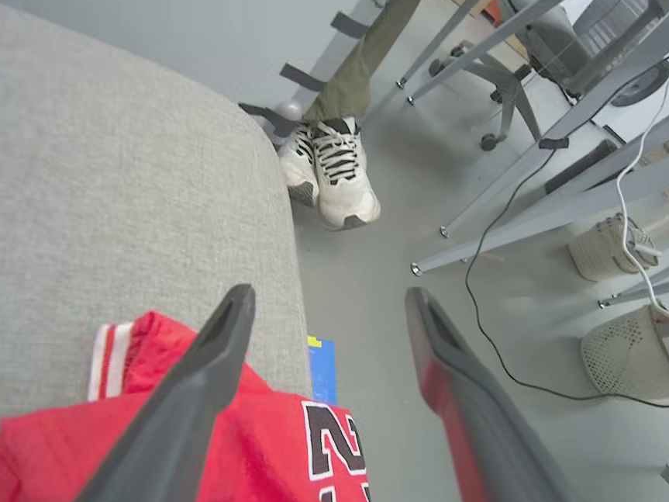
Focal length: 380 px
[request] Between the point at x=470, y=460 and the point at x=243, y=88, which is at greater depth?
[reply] the point at x=243, y=88
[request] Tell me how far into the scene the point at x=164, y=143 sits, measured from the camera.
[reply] around 27.4 cm
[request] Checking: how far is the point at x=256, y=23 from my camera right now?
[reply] around 47.8 cm
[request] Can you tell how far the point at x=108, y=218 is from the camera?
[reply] around 21.8 cm
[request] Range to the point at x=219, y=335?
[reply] around 8.8 cm
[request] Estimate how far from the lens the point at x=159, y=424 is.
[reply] around 6.5 cm
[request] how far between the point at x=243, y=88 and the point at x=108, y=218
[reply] around 41.0 cm
